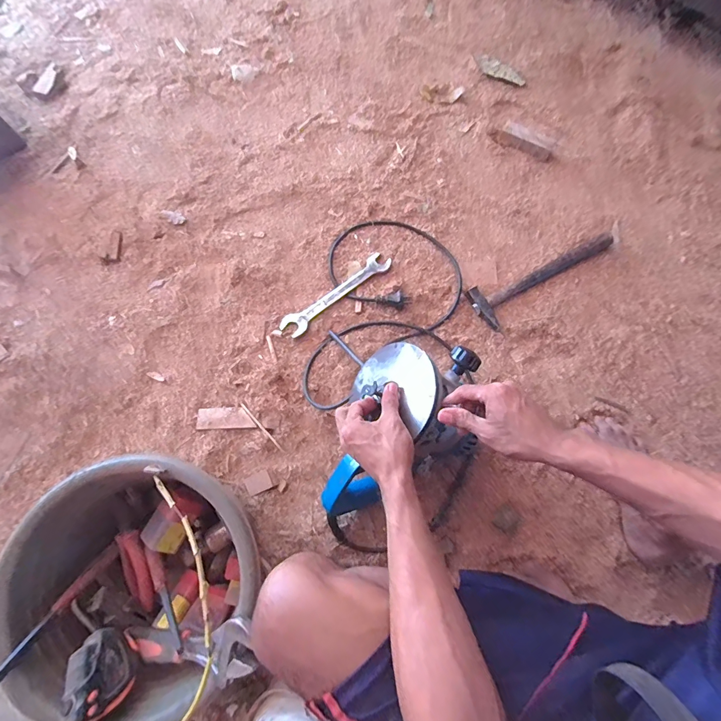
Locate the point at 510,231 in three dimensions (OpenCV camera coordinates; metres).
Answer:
(0.297, -0.255, 0.762)

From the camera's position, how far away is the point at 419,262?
74.3cm

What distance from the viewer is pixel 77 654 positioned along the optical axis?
41.1cm

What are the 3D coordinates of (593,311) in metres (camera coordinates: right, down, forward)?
(0.429, -0.090, 0.708)

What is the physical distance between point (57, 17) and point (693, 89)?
4.987ft

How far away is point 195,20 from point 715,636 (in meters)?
1.450

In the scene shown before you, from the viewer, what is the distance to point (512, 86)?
882 mm

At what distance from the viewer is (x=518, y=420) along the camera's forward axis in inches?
15.89

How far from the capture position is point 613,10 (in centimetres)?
96.6

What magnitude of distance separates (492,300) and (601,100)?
23.75 inches

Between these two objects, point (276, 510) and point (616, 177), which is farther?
point (616, 177)

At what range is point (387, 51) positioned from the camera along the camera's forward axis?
0.924 metres

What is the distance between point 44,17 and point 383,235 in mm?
1041

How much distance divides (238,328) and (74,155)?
557 millimetres

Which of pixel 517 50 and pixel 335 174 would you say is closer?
pixel 335 174

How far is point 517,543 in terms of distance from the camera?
598 millimetres

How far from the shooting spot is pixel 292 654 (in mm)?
351

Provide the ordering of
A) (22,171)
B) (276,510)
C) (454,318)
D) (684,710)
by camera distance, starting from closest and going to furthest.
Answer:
(684,710) → (276,510) → (454,318) → (22,171)

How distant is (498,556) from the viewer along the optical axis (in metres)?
0.596

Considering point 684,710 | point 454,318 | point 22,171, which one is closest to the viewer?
point 684,710

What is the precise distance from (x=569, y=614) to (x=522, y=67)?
3.563 feet

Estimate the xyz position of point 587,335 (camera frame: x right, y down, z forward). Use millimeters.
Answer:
(408, -46, 693)

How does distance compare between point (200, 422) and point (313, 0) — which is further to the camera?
point (313, 0)
